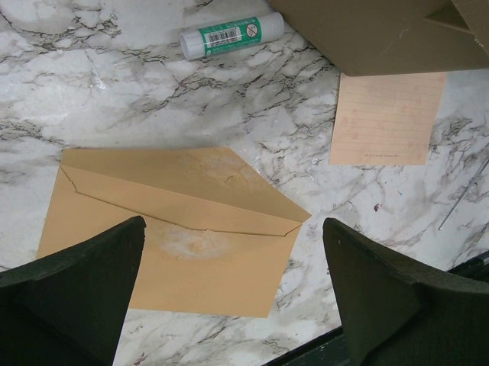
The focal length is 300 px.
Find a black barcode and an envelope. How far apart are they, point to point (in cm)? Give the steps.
Black barcode: at (228, 36), depth ≈ 22.2 cm
Envelope: at (223, 229), depth ≈ 27.5 cm
Gap in the image plane ≈ 15.1 cm
Depth gap = 27.5 - 22.2 = 5.3 cm
Straight-line distance = √(gap in the image plane² + depth gap²) = √(15.1² + 5.3²) = 16.0 cm
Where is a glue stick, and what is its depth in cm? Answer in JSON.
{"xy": [248, 32], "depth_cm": 22.6}
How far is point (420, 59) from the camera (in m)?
0.186
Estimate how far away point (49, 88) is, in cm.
20.4
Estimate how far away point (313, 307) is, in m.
0.345
